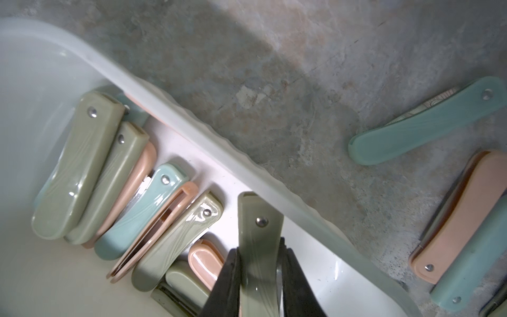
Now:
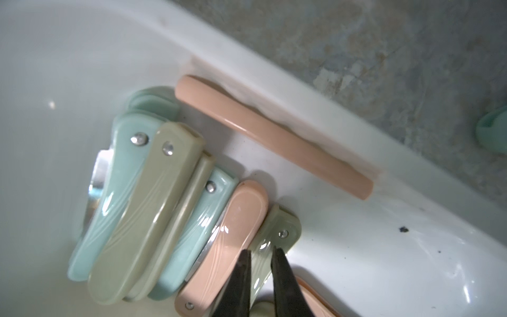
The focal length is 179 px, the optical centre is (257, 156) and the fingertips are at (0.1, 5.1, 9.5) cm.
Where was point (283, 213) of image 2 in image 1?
[209, 196]
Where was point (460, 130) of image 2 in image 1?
[338, 144]
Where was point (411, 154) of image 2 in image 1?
[305, 159]
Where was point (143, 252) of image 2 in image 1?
[78, 199]
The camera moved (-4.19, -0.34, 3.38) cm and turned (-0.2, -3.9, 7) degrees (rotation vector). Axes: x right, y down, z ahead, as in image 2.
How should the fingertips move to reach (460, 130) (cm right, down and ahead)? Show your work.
Same point in image 1: (338, 144)
Lens distortion: small
Corrected for the turn = (338, 144) rotated by (0.2, 3.9, -7) degrees = (351, 132)
Parallax in x = 351 - 460 = -109 px
Pixels from centre = 351 - 257 = 94 px
Depth = (focal length · move right - pixels from centre · move ahead) / parallax = (179 · (-4.19) - 94 · 3.38) / (-109) = (-750.01 - 317.72) / (-109) = -1067.73 / (-109) = 9.8 cm
Right of the camera = (x - centre x) · depth / focal length = (460 - 257) · 9.8 / 179 = 11.1 cm
Down from the camera = (y - centre y) · depth / focal length = (130 - 156) · 9.8 / 179 = -1.4 cm
From the fingertips = (right, down, depth) - fingertips = (11.1, -1.4, 9.8) - (0.1, 5.1, 9.5) = (11.0, -6.5, 0.3) cm
Between the fingers? no
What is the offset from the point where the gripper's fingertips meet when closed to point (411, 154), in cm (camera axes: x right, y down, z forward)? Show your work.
Same point in image 1: (305, 159)
Lens distortion: small
Corrected for the turn = (305, 159) rotated by (0.2, 3.9, -7) degrees = (318, 152)
Parallax in x = 318 - 411 = -93 px
Pixels from centre = 318 - 257 = 61 px
Depth = (focal length · move right - pixels from centre · move ahead) / parallax = (179 · (-4.19) - 61 · 3.38) / (-93) = (-750.01 - 206.18) / (-93) = -956.19 / (-93) = 10.3 cm
Right of the camera = (x - centre x) · depth / focal length = (411 - 257) · 10.3 / 179 = 8.9 cm
Down from the camera = (y - centre y) · depth / focal length = (154 - 156) · 10.3 / 179 = -0.1 cm
From the fingertips = (right, down, depth) - fingertips = (8.9, -0.1, 10.3) - (0.1, 5.1, 9.5) = (8.8, -5.2, 0.8) cm
Between the fingers? no
